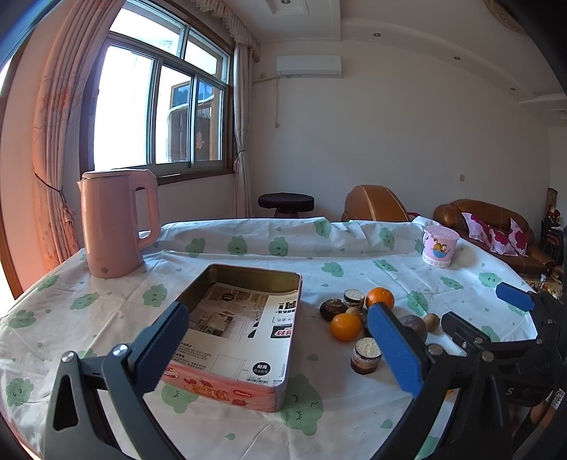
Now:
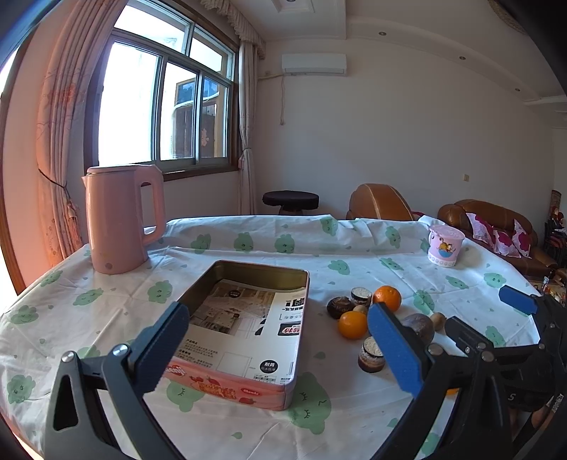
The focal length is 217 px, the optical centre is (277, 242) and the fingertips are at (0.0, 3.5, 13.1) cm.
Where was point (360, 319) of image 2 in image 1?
[352, 321]
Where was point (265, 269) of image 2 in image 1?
[258, 272]
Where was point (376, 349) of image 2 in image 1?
[368, 351]
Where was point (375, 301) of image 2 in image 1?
[369, 303]
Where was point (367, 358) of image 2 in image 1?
[359, 360]
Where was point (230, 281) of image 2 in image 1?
[224, 284]
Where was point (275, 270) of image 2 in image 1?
[268, 273]
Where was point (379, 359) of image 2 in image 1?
[372, 360]
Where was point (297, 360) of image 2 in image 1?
[288, 362]
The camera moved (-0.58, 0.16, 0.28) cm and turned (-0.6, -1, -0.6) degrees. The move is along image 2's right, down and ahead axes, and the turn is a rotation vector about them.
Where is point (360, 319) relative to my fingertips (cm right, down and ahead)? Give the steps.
Same point in image 1: (352, 321)
Lens distortion: too large to triangulate
Estimated depth ≈ 23.9 cm
Right of the camera ≈ 10.1 cm
Down from the camera ≈ 9.5 cm
Offset = (right, down, depth) - fingertips = (10.1, 9.5, 23.9) - (0.0, 3.5, 13.1) = (10.1, 6.0, 10.8) cm
Between the fingers? no
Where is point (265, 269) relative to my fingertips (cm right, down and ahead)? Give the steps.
Same point in image 1: (258, 272)
Lens distortion: small
With the camera's turn undone = (258, 272) rotated by (0.6, 1, 0.6) degrees = (262, 269)
Disparity in x = 262 - 265 = -3 px, too small to triangulate
Estimated depth ≈ 33.0 cm
Right of the camera = (x - centre x) · depth / focal length = (265 - 277) · 33.0 / 217 = -1.8 cm
Down from the camera = (y - centre y) · depth / focal length = (269 - 242) · 33.0 / 217 = 4.1 cm
Offset = (right, down, depth) - fingertips = (-1.8, 4.1, 33.0) - (0.0, 3.5, 13.1) = (-1.8, 0.6, 19.9) cm
Between the fingers? no
